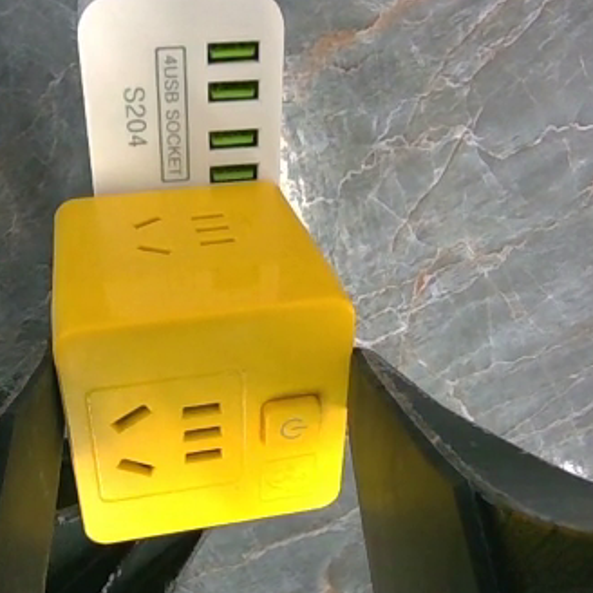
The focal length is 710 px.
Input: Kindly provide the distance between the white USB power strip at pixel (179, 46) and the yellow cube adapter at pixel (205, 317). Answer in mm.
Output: 74
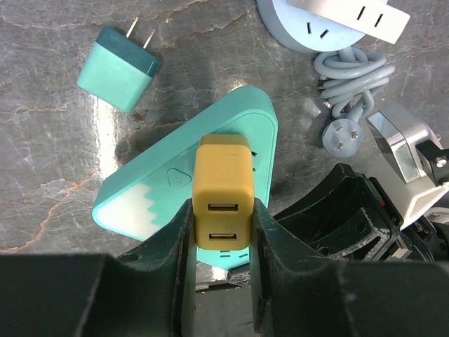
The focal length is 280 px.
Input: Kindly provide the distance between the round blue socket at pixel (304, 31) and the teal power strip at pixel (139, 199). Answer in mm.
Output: 167
